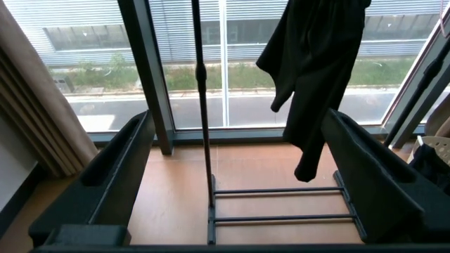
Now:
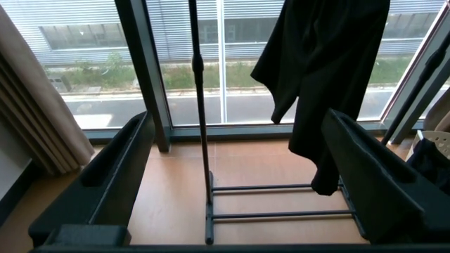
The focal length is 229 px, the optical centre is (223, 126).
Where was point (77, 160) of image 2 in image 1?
[82, 163]
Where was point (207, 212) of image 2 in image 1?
[209, 215]
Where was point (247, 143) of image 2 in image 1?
[249, 145]
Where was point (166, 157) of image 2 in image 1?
[169, 160]
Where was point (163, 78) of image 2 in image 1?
[165, 79]
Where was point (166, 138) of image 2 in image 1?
[169, 141]
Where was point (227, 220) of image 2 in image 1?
[229, 223]
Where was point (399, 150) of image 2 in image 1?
[400, 153]
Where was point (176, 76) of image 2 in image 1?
[179, 77]
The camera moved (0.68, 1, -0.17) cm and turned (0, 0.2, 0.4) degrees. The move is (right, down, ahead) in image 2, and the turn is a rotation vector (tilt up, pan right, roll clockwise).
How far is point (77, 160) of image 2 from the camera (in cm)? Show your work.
In image 1: (82, 163)
Lens distortion: small
With the camera's turn undone = (82, 163) rotated by (0, -0.2, -0.4) degrees = (81, 164)
Parallax in x = 81 - 77 = 4 px, too small to triangulate
Estimated depth ≈ 98.0 cm
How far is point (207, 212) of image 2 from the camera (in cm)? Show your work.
In image 1: (209, 215)
Lens distortion: small
With the camera's turn undone = (209, 215) rotated by (0, -0.2, -0.4) degrees = (209, 215)
Parallax in y = 215 - 212 = 3 px, too small to triangulate
Estimated depth ≈ 88.4 cm
